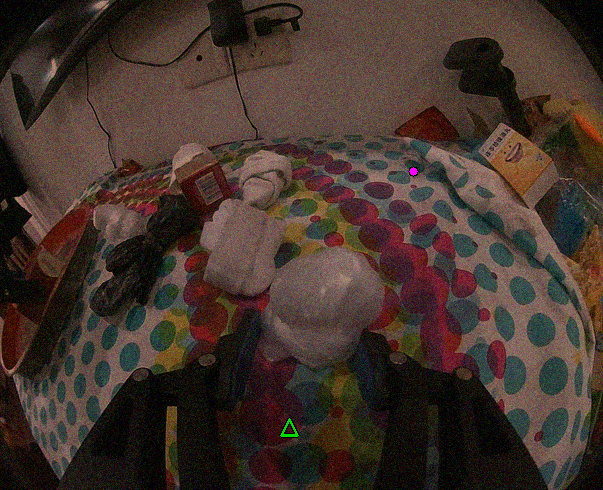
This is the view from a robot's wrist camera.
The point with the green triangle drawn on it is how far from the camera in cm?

9.1

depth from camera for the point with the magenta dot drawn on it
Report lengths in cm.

20.9

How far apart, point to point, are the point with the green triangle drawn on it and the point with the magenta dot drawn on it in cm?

24.2

